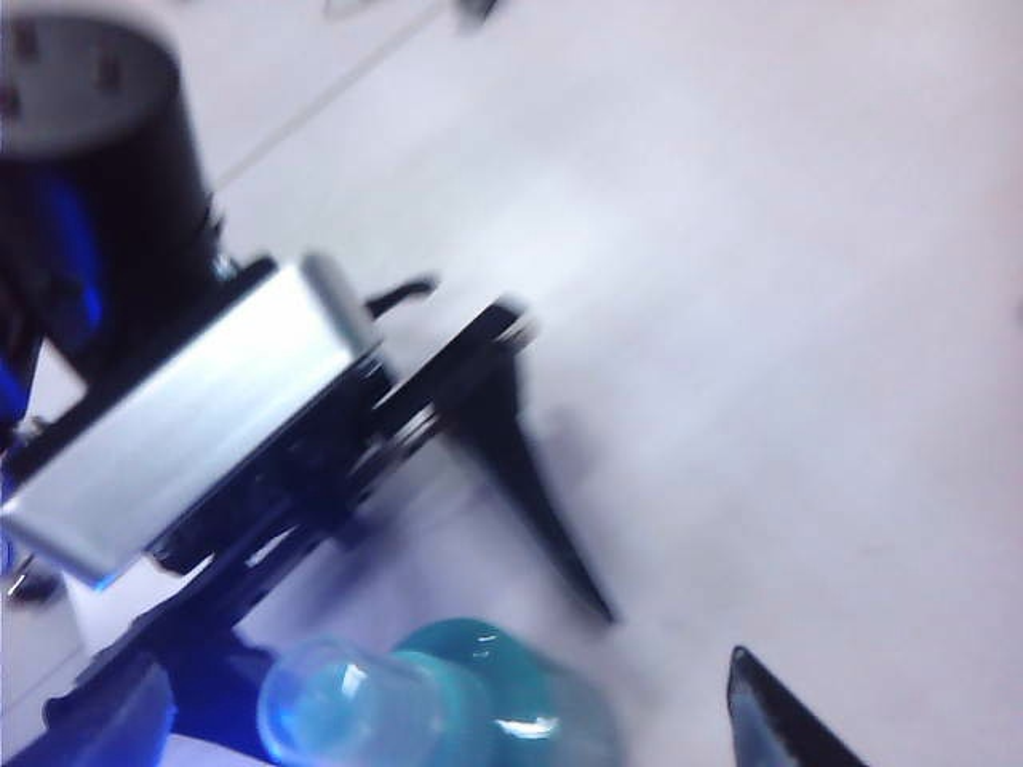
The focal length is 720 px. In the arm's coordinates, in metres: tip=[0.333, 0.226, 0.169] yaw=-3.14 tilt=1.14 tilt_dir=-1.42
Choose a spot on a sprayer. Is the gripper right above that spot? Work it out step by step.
Sprayer: pixel (520, 703)
Going straight down, the gripper lands at: (640, 764)
Error right in the picture ≈ -0.012 m
Error up in the picture ≈ 0.005 m
Picture right, in the arm's axes = (cos(yaw), sin(yaw)) = (cos(-3.14), sin(-3.14)) = (-1.000, -0.002)
Picture up, in the arm's axes = (-sin(yaw), cos(yaw)) = (0.002, -1.000)
Move = error right · picture right + error up · picture up = -0.012 · (-1.000, -0.002) + 0.005 · (0.002, -1.000) = (0.012, -0.005) m
New position = tip + move = (0.333, 0.226) + (0.012, -0.005) = (0.345, 0.221) m
Length of the move = √(0.012² + (-0.005)²) = 0.013 m
Lined up (within 0.02 m)? 0.013 < 0.02, so yes
